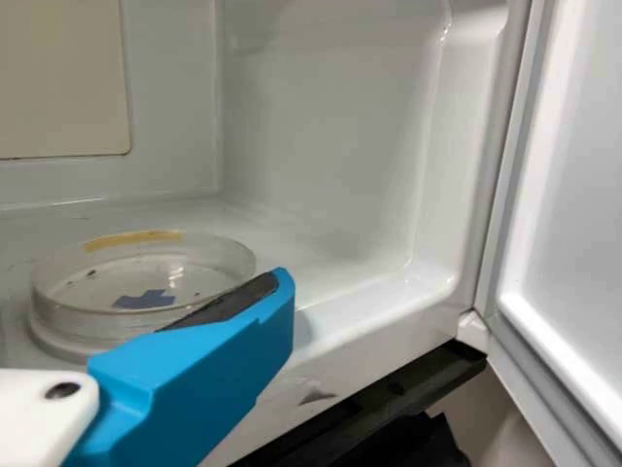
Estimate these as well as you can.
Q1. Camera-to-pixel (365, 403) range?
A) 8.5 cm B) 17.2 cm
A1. B

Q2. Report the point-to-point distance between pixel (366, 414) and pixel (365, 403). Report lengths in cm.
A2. 0.5 cm

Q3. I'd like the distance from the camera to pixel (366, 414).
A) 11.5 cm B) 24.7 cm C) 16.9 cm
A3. C

